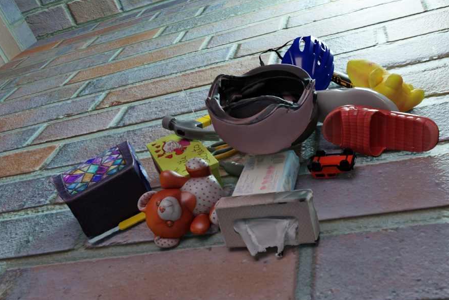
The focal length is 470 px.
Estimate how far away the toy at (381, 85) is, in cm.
113.2
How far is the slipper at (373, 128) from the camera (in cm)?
96.7
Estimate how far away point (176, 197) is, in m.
0.913
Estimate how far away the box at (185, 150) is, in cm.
111.7
